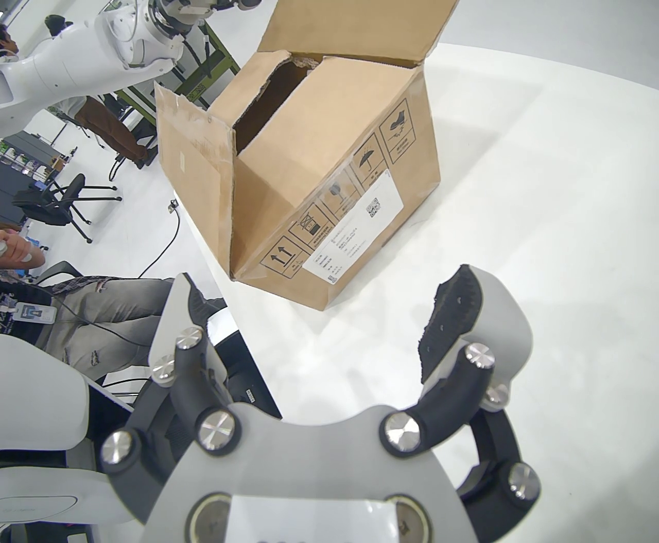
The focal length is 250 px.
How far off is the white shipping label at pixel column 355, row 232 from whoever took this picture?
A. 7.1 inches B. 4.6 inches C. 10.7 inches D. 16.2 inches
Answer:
C. 10.7 inches
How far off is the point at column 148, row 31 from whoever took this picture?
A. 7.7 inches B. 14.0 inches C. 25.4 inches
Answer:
B. 14.0 inches
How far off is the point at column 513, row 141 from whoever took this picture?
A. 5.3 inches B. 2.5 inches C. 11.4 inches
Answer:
C. 11.4 inches
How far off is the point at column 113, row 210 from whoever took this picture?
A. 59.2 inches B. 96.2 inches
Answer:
B. 96.2 inches
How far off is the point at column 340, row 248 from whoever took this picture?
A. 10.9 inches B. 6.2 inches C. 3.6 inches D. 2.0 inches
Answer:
A. 10.9 inches
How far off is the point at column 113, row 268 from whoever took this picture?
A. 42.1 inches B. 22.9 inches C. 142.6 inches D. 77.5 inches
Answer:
D. 77.5 inches
